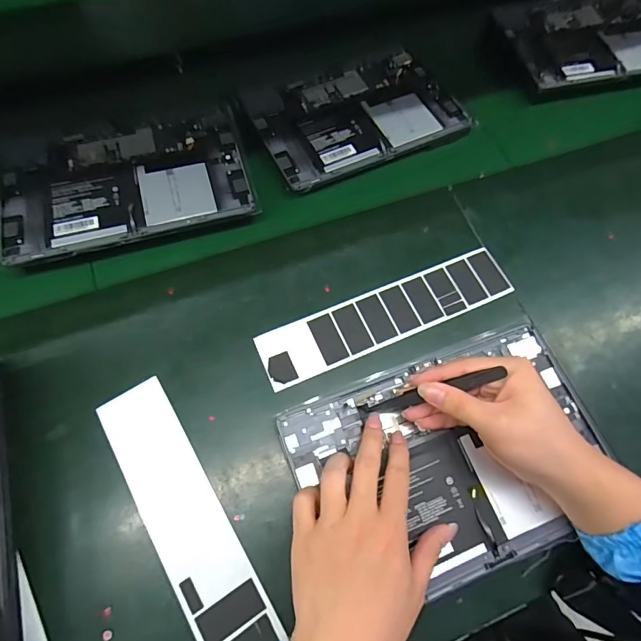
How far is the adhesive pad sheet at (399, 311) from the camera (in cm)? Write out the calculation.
Opposite edges: (262, 365), (499, 267)
Physical size ≈ 26.0 cm
Size in the image = √((499 - 262)² + (365 - 267)²) = 256 px
Focal length ≈ 410 px
Depth = focal length × physical size / size in the image = 410 × 26.0 / 256 = 41.6 cm
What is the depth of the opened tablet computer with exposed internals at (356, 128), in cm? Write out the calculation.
Opposite edges: (265, 147), (437, 82)
Physical size ≈ 22.8 cm
Size in the image = √((437 - 265)² + (147 - 82)²) = 184 px
Depth = focal length × physical size / size in the image = 410 × 22.8 / 184 = 50.8 cm
